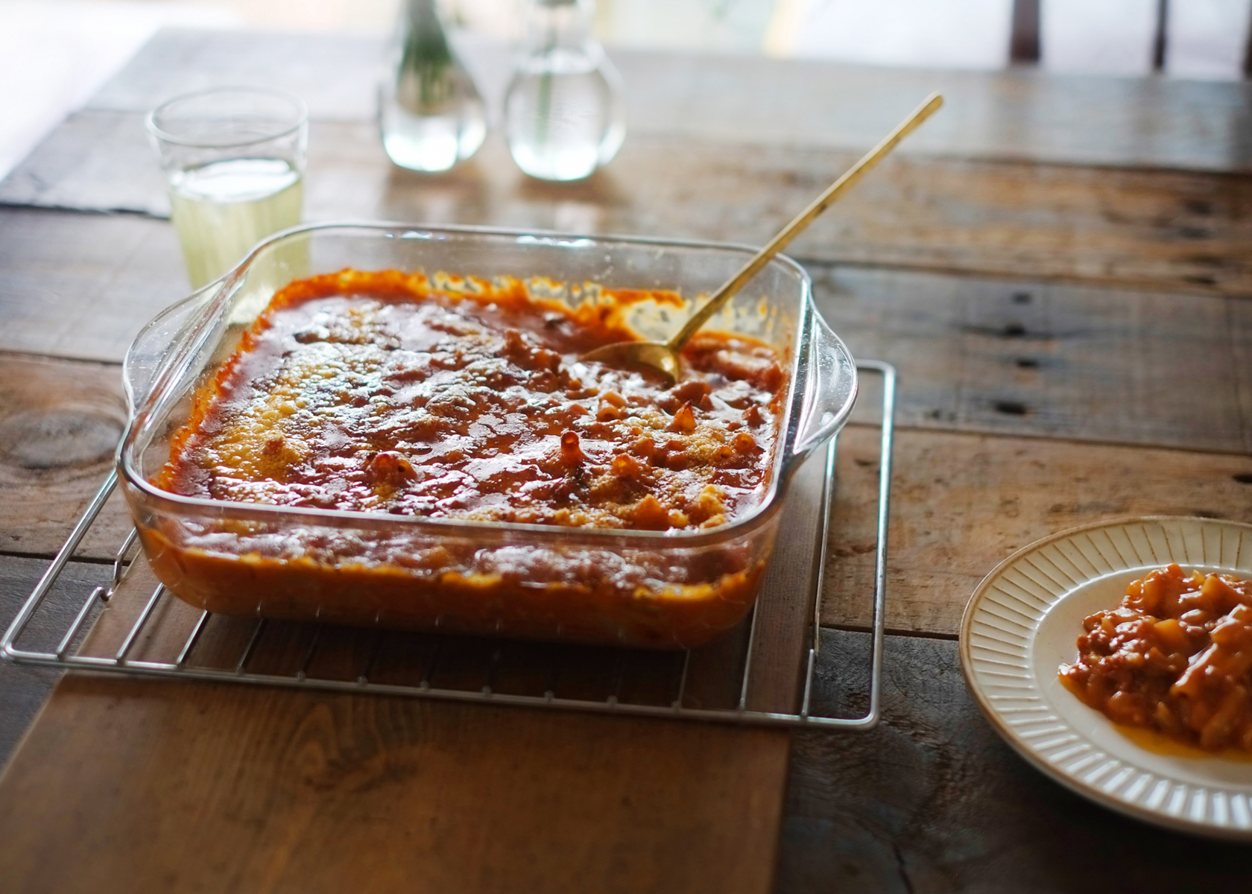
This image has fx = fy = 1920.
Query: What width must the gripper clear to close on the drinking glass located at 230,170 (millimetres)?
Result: 61 mm
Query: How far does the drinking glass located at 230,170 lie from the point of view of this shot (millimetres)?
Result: 831 mm
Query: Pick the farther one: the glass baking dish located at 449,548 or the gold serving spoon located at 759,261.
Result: the gold serving spoon
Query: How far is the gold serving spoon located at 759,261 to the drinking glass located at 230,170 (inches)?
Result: 9.7 in
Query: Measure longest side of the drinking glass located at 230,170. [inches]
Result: 3.4 in
